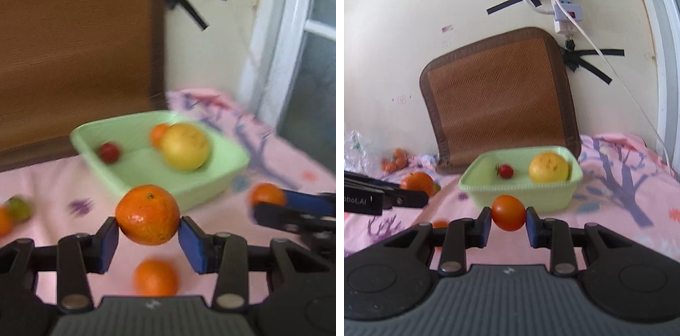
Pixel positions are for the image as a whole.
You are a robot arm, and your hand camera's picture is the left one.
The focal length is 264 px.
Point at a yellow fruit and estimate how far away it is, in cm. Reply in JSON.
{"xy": [185, 147], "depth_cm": 31.8}
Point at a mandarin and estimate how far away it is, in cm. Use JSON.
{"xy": [148, 214], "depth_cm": 13.8}
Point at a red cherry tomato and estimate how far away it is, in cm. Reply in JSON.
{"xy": [109, 152], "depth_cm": 33.8}
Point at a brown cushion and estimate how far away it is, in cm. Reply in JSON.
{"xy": [47, 53], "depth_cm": 35.2}
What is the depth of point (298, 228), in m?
0.155
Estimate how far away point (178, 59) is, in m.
0.499
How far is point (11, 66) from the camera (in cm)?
33.4
